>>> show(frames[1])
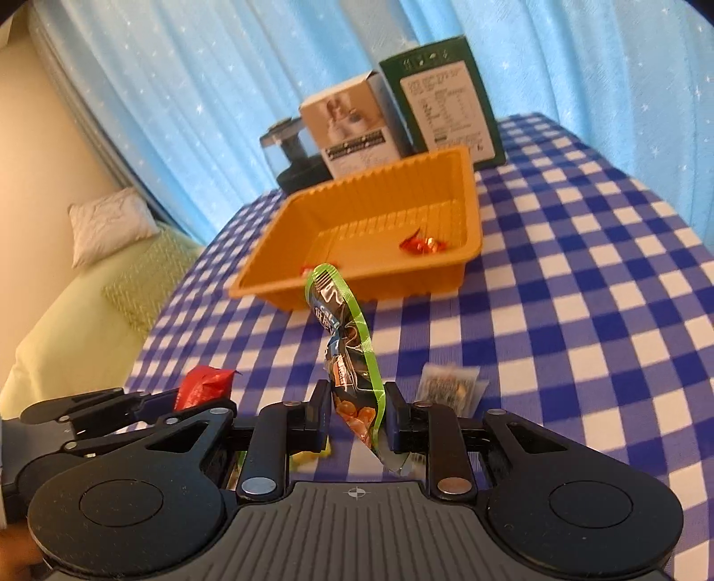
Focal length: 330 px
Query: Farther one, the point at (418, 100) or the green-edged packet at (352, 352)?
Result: the point at (418, 100)
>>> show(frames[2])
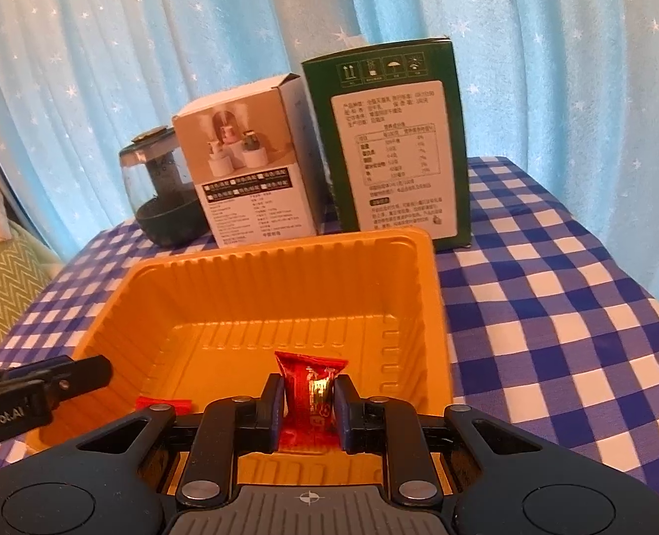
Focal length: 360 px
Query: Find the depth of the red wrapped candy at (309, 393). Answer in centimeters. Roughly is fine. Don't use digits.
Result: thirteen centimetres
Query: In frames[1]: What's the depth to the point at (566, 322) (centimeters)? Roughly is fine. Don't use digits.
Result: twenty-three centimetres
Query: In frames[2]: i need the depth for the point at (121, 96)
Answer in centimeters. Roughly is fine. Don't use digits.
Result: seventy-one centimetres
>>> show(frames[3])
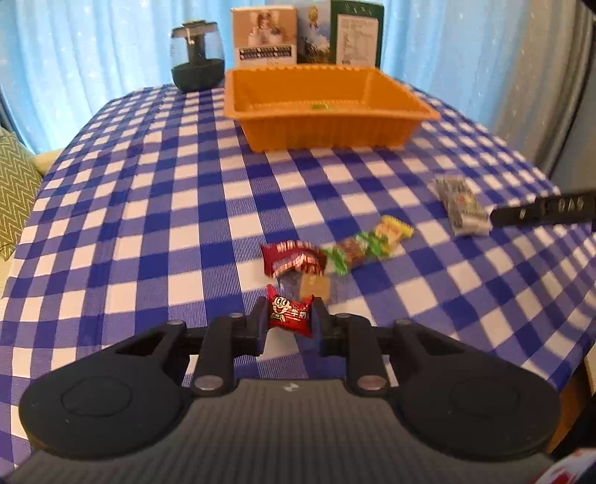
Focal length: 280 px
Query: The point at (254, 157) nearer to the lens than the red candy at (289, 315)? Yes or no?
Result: no
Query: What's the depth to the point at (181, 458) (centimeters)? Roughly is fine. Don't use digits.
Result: four centimetres
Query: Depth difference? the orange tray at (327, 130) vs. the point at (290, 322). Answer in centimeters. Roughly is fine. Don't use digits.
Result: eighteen centimetres
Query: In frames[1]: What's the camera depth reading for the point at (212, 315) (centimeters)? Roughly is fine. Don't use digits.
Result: forty-eight centimetres
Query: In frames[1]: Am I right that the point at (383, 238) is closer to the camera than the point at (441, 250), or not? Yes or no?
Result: no
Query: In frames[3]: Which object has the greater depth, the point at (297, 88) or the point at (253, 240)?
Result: the point at (297, 88)
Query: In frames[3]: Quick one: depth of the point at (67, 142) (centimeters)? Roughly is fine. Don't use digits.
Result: eighty-seven centimetres
